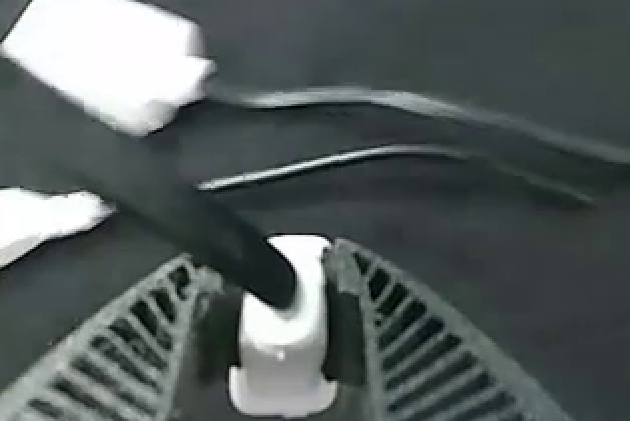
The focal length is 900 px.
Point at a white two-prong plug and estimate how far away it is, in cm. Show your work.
Position in the image: (282, 358)
Endpoints: (238, 327), (327, 327)
Size in pixels = 327 - 238 = 89 px
True size ≈ 1.2 cm
Distance from the camera = focal length * true size / size in pixels = 900 * 1.2 / 89 = 12.1 cm
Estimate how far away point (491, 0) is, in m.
0.254
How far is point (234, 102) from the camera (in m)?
0.255
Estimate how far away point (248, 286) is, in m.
0.111
